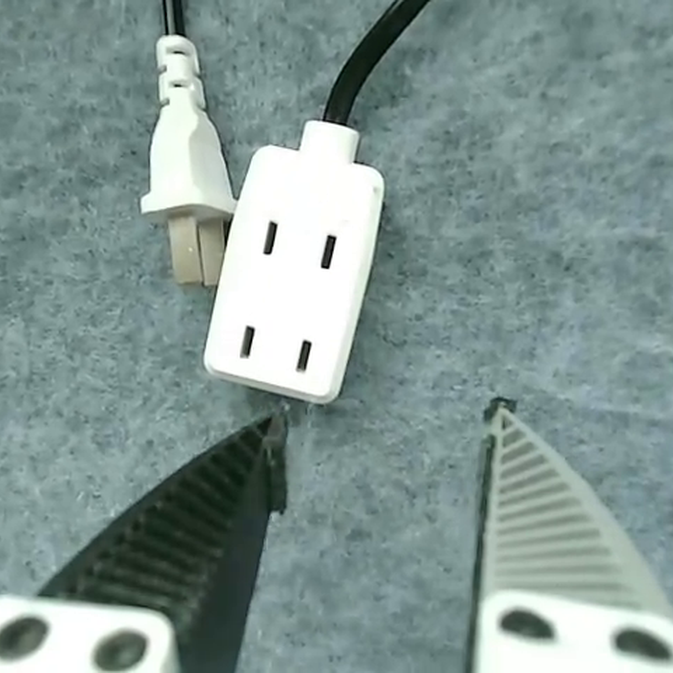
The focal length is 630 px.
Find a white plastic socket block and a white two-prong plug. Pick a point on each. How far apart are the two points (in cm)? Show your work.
White plastic socket block: pixel (304, 223), depth ≈ 12.5 cm
White two-prong plug: pixel (189, 199), depth ≈ 12.5 cm
Gap across the image ≈ 2.3 cm
Depth gap = 12.5 - 12.5 = 0.0 cm
Straight-line distance = √(gap across the image² + depth gap²) = √(2.3² + 0.0²) = 2.3 cm
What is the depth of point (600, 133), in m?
0.132
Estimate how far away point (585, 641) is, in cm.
7.2
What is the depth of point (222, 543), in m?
0.094
